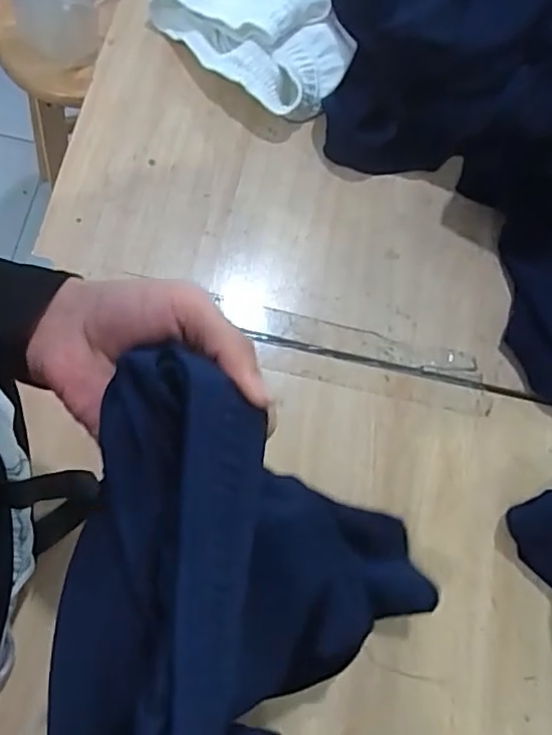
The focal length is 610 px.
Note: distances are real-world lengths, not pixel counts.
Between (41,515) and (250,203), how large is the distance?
369 millimetres

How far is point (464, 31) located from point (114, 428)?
51.5 cm

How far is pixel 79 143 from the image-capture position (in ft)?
2.019

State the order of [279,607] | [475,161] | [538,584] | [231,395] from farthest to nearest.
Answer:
[475,161]
[538,584]
[279,607]
[231,395]

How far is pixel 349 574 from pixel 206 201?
0.395 m

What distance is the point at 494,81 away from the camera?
0.580 metres

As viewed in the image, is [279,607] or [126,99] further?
[126,99]

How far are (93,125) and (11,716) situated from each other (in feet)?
1.845

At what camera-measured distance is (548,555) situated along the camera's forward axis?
550mm

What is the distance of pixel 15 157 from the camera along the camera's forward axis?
1.531 m

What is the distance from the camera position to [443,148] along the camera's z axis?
2.051 feet

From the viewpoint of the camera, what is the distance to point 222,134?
2.129 feet

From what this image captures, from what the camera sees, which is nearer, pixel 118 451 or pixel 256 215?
pixel 118 451

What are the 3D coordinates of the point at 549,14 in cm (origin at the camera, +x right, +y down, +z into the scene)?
(22.9, -30.3, 55.2)

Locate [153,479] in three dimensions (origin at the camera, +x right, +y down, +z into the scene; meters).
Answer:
(-0.056, 0.050, 0.268)

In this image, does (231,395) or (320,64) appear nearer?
(231,395)

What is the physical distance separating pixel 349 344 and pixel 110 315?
1.128ft

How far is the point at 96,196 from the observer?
1.979 ft

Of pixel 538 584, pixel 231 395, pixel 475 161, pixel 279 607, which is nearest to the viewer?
pixel 231 395

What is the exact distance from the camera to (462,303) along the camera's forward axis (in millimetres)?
634

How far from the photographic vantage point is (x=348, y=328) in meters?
0.610

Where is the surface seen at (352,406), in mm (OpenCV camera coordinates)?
(68, 36, 591)

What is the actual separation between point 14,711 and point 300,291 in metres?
0.447
